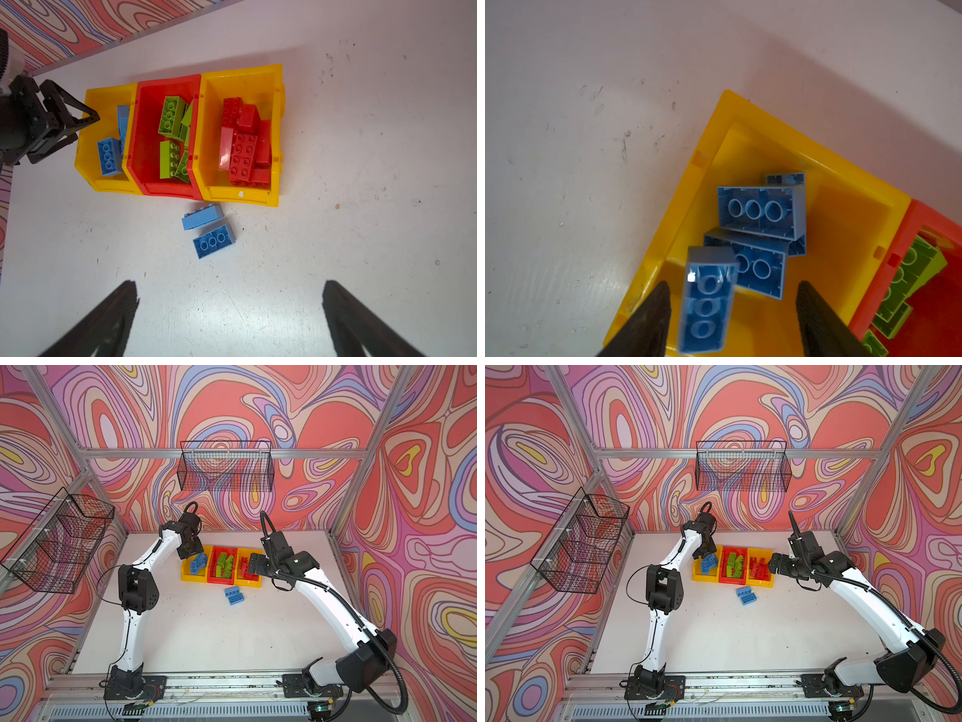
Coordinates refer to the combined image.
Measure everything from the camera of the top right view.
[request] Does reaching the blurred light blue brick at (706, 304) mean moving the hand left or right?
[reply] left
